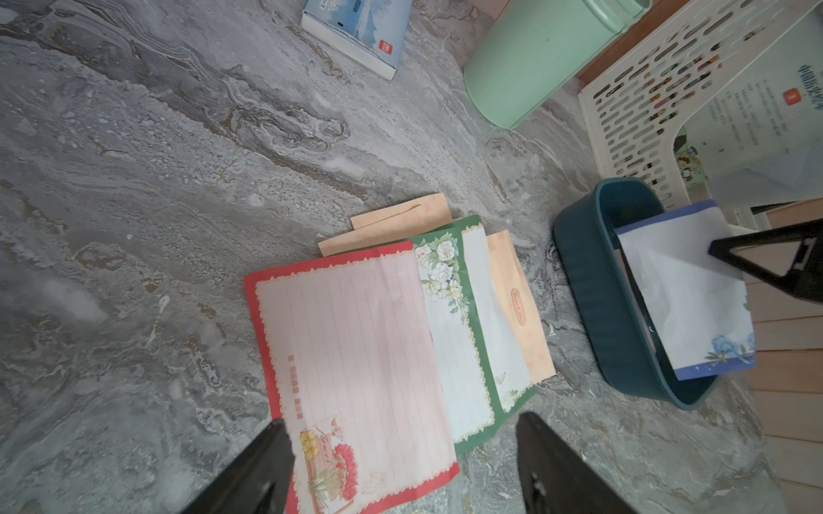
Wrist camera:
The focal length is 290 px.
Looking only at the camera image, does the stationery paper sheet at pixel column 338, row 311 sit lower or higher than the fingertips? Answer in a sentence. In the camera image, the stationery paper sheet at pixel column 338, row 311 appears higher than the fingertips.
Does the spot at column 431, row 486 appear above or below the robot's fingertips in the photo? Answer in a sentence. In the photo, the spot at column 431, row 486 is below the robot's fingertips.
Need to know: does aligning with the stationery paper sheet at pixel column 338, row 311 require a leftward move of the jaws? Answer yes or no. Yes.
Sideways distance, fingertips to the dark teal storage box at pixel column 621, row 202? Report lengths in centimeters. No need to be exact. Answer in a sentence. The lateral move that lines the hand up with the dark teal storage box at pixel column 621, row 202 is 29 cm right.
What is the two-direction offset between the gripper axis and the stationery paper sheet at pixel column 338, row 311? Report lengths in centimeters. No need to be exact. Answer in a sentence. It's 5 cm left and 4 cm down in the gripper's frame.
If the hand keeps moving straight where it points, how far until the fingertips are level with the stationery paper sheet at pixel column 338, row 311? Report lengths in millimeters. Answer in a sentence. The forward offset of the stationery paper sheet at pixel column 338, row 311 from the gripper's fingertips along the gripper's pointing direction is 114 mm.
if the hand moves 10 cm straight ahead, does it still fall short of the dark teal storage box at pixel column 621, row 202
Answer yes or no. Yes.
